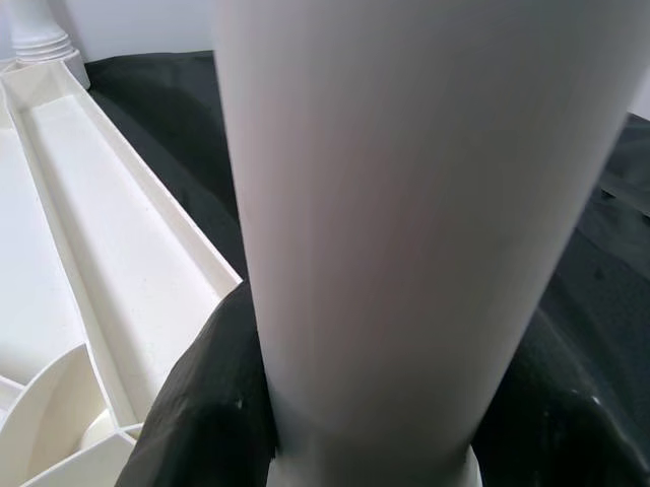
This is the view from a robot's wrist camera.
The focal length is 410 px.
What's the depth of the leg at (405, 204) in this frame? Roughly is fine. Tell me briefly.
Measured from the camera, the leg at (405, 204) is 5cm away.
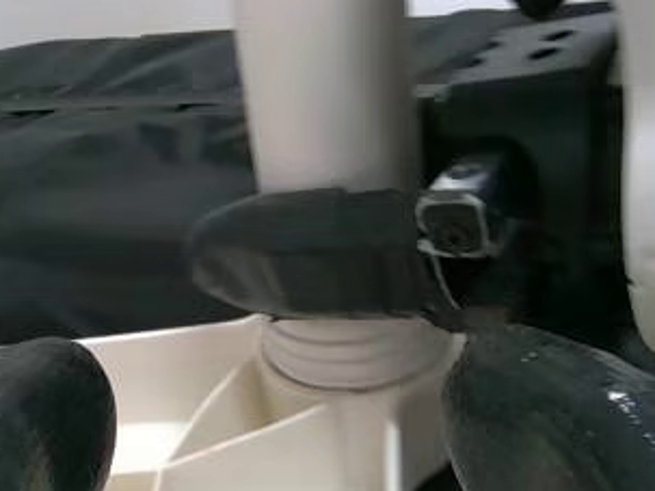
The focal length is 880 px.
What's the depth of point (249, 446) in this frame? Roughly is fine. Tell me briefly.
Measured from the camera, point (249, 446) is 18cm away.
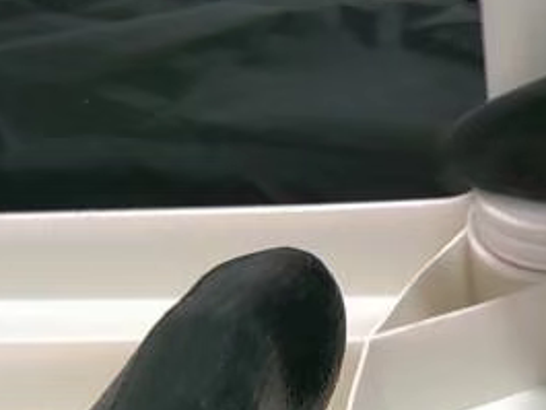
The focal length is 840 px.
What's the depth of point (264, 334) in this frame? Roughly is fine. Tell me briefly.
Measured from the camera, point (264, 334) is 8cm away.
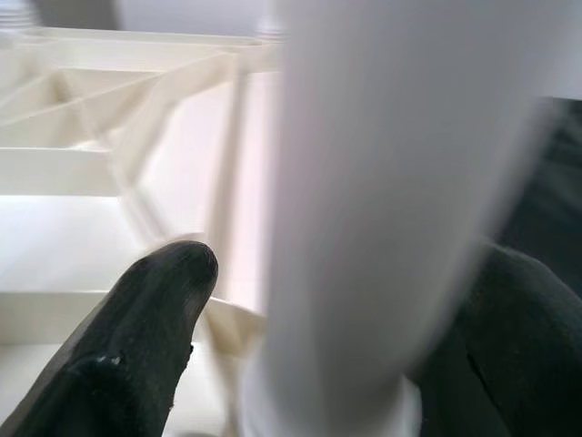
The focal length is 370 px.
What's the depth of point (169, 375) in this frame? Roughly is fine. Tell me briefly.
Measured from the camera, point (169, 375) is 7cm away.
